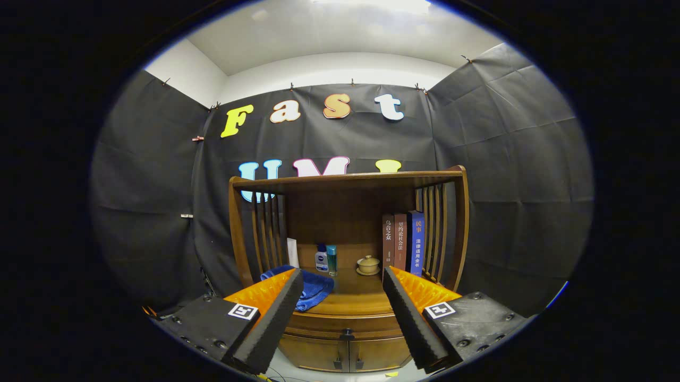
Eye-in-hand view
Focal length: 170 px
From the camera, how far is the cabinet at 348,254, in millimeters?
673 millimetres
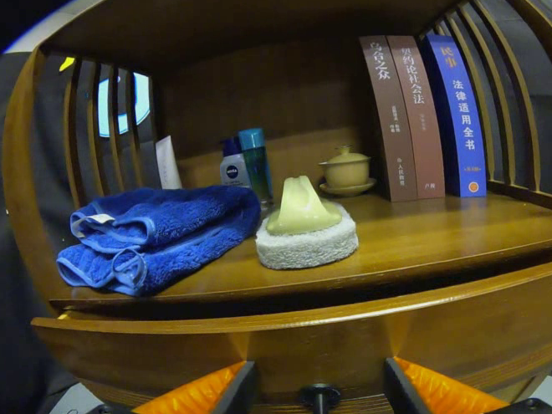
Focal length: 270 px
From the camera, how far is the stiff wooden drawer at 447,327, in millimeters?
97 millimetres
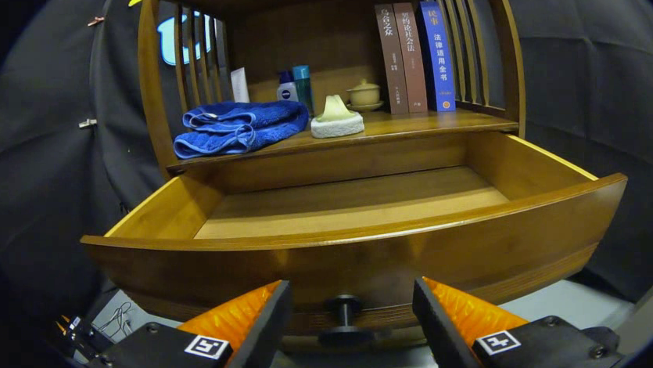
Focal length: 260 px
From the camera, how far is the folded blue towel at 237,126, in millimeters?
342 millimetres
